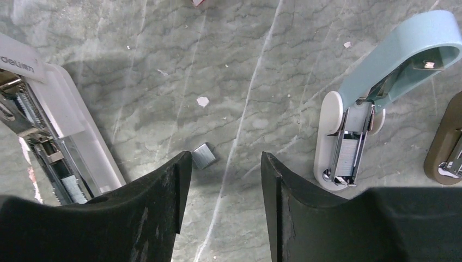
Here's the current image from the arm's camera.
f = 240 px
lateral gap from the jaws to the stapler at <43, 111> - 92 mm to the left
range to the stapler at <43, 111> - 119 mm
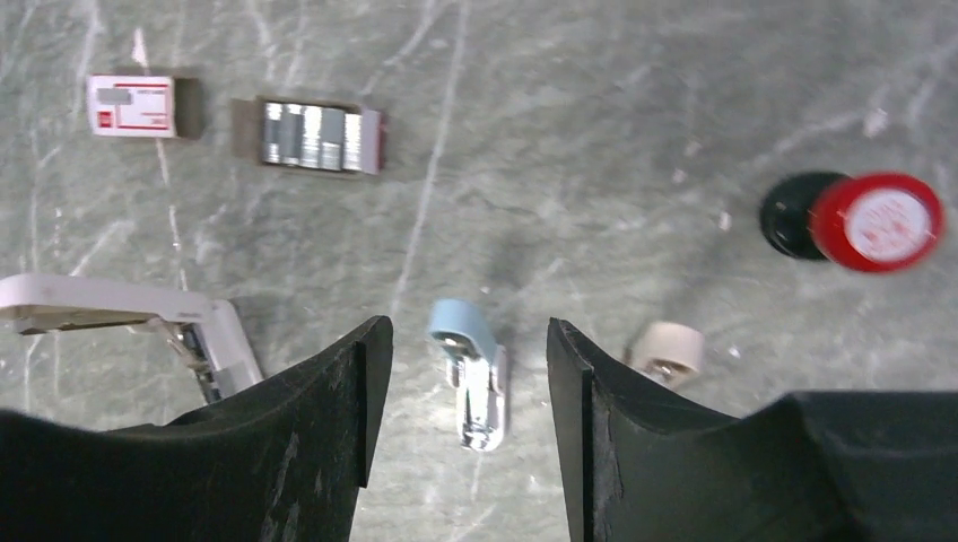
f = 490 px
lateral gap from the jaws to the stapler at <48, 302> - 196 mm to the left
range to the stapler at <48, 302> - 222 mm
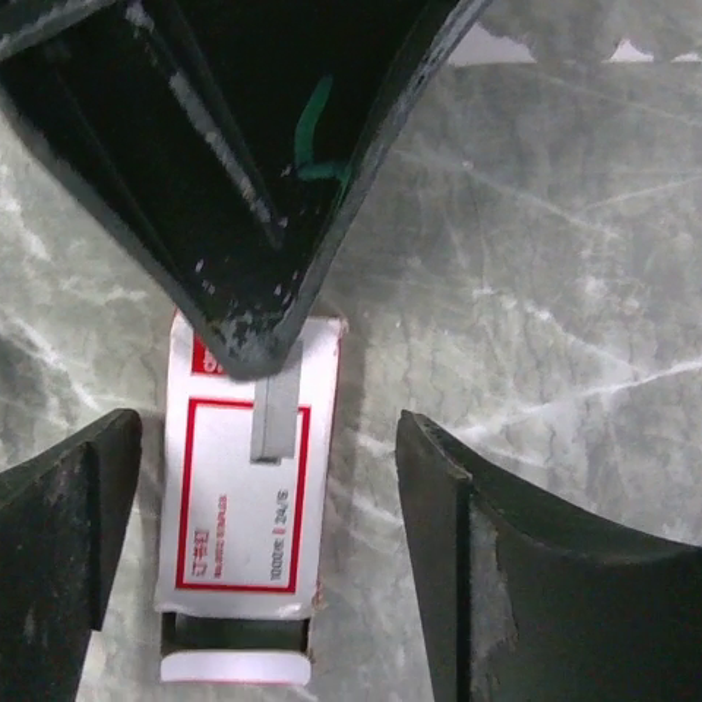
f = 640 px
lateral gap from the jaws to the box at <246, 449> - 4 mm to the left
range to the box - 142 mm
